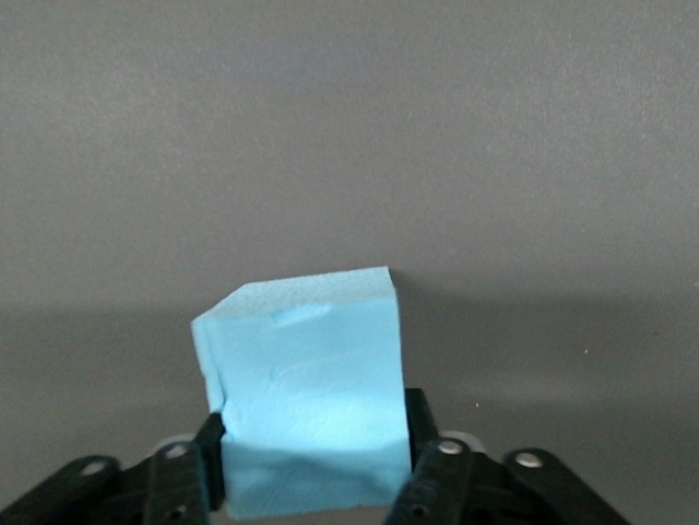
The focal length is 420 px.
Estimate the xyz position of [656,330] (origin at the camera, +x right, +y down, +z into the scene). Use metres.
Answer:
(0.131, 0.027, 0.180)

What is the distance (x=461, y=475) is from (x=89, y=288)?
0.534 ft

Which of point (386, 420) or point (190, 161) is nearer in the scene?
point (386, 420)

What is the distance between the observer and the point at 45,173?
0.172 m

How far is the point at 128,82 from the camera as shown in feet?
0.550

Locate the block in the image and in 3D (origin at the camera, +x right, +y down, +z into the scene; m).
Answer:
(306, 372), at (-0.012, 0.028, 0.114)

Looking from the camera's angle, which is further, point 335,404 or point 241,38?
point 241,38

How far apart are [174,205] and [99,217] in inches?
1.25

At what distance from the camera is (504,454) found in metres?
0.187

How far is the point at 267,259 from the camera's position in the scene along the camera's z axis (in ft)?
0.578

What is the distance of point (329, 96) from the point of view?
0.168 meters

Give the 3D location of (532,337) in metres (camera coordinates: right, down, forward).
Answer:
(0.077, 0.030, 0.180)

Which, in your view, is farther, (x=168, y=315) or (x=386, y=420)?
(x=168, y=315)

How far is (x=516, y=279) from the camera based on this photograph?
17.7cm

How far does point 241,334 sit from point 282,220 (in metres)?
0.072

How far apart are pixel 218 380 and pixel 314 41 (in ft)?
0.433

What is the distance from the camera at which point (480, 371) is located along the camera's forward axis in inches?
7.16

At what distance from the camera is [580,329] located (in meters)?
0.180
